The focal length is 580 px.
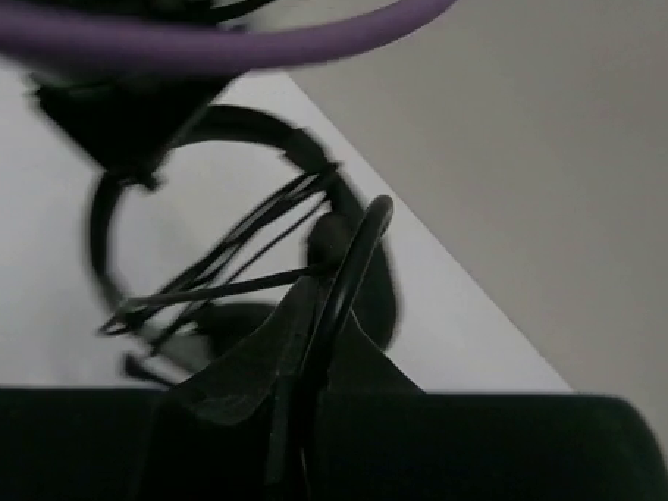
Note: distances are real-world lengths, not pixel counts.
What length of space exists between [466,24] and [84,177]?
0.395 m

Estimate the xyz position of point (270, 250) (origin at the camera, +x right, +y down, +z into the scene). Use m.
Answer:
(-0.067, -0.001, 0.618)

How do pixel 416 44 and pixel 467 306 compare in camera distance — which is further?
pixel 467 306

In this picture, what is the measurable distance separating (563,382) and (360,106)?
1.483 ft

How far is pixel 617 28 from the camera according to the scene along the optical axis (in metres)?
0.473

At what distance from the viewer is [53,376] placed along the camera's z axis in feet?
1.567

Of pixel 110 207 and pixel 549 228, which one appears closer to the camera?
pixel 110 207

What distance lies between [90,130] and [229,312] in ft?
0.392

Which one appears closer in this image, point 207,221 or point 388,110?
point 207,221

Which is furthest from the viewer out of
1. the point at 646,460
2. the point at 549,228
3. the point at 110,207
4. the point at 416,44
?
the point at 549,228

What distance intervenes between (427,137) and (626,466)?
64.7 centimetres

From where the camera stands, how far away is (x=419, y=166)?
2.269 feet

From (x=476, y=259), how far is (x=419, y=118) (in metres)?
0.201

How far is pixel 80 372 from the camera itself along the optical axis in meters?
0.488

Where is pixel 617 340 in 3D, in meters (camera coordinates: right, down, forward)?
(0.336, 0.106, 0.683)

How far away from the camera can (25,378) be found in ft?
1.531

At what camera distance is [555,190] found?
23.79 inches

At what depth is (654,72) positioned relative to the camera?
478 millimetres

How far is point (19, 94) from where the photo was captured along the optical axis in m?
0.539

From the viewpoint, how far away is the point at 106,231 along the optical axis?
30.3 centimetres

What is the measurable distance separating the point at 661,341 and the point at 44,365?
2.064 feet

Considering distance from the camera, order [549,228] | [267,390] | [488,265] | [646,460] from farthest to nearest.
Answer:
[488,265], [549,228], [267,390], [646,460]

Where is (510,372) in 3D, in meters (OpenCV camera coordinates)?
(0.222, 0.153, 0.732)
